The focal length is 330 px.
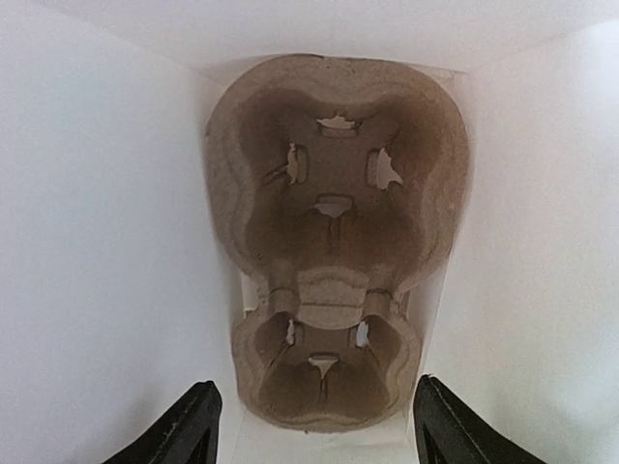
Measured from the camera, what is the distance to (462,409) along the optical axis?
0.070 m

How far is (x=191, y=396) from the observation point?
0.267 ft

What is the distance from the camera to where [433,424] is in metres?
0.080

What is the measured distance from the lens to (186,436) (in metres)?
0.070

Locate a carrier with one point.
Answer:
(333, 241)

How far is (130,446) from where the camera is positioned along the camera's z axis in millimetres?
55
